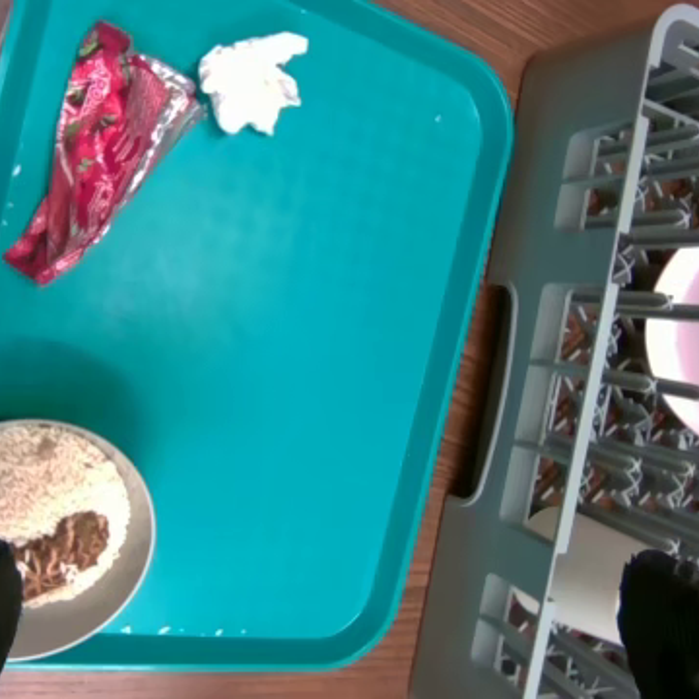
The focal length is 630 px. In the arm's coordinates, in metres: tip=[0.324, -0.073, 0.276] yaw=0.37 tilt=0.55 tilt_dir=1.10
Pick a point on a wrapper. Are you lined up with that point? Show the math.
Wrapper: at (88, 173)
Going straight down, the gripper lands at: (112, 363)
Error right in the image ≈ -0.012 m
Error up in the image ≈ 0.099 m
Image right, in the arm's axes = (cos(yaw), sin(yaw)) = (cos(0.37), sin(0.37)) = (0.932, 0.362)
Image up, in the arm's axes = (-sin(yaw), cos(yaw)) = (-0.362, 0.932)
Move = error right * image right + error up * image up = -0.012 * (0.932, 0.362) + 0.099 * (-0.362, 0.932) = (-0.047, 0.088) m
Goal = tip + move = (0.324, -0.073) + (-0.047, 0.088) = (0.277, 0.015) m
Length of the move = sqrt((-0.047)^2 + 0.088^2) = 0.100 m
Lined up (within 0.02 m)? 0.100 >= 0.02, so no
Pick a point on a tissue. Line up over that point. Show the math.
Tissue: at (253, 82)
Going straight down, the gripper lands at: (112, 363)
Error right in the image ≈ 0.072 m
Error up in the image ≈ 0.153 m
Image right, in the arm's axes = (cos(yaw), sin(yaw)) = (cos(0.37), sin(0.37)) = (0.932, 0.362)
Image up, in the arm's axes = (-sin(yaw), cos(yaw)) = (-0.362, 0.932)
Move = error right * image right + error up * image up = 0.072 * (0.932, 0.362) + 0.153 * (-0.362, 0.932) = (0.012, 0.169) m
Goal = tip + move = (0.324, -0.073) + (0.012, 0.169) = (0.336, 0.096) m
Length of the move = sqrt(0.012^2 + 0.169^2) = 0.169 m
Lined up already (within 0.02 m)? 0.169 >= 0.02, so no
